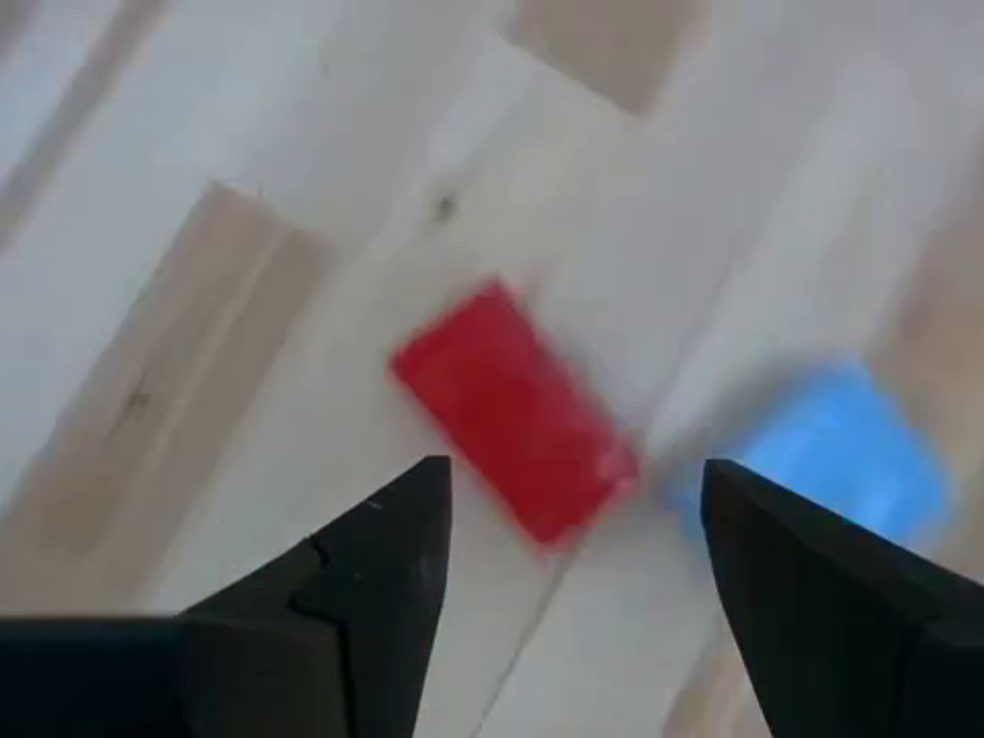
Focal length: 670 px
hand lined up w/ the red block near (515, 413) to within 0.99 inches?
yes
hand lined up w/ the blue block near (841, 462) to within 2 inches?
no
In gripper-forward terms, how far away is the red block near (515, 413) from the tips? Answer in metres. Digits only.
0.052
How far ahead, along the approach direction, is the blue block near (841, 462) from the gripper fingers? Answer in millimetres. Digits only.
43
